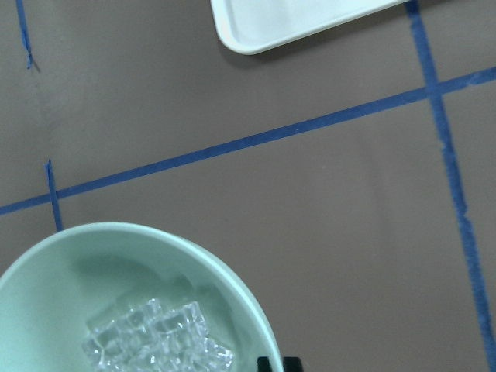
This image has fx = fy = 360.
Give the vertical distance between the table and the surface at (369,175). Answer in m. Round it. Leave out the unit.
0.00
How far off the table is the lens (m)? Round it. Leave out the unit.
0.32
